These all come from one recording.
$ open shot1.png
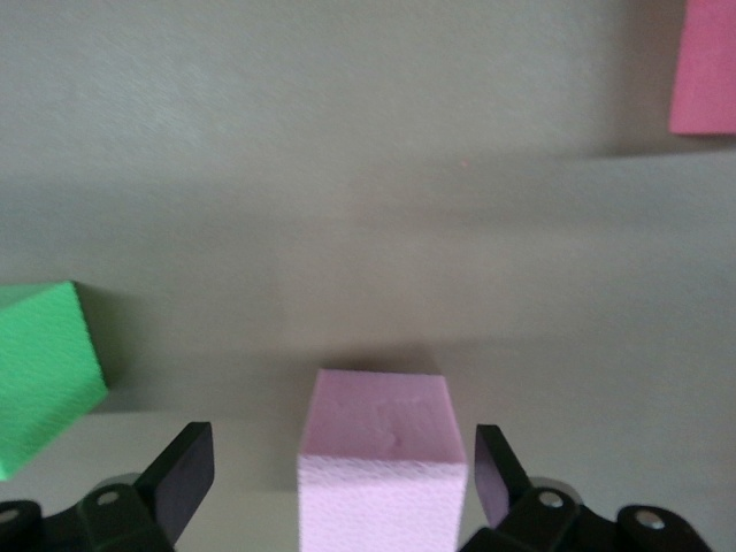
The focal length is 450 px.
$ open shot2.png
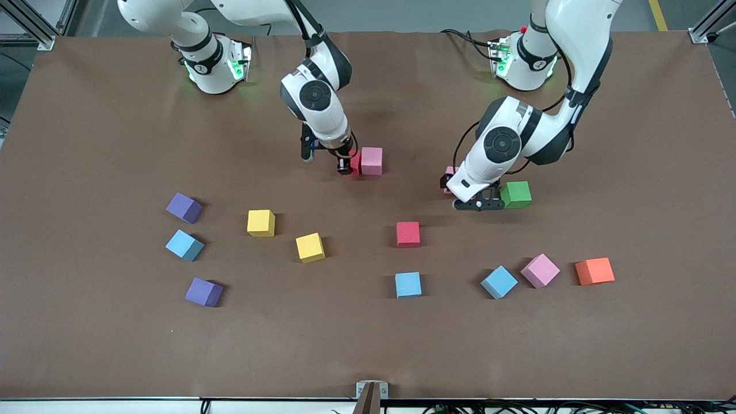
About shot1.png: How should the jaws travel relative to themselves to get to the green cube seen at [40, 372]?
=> 12.8 centimeters to the left; 2.2 centimeters up; 2.2 centimeters forward
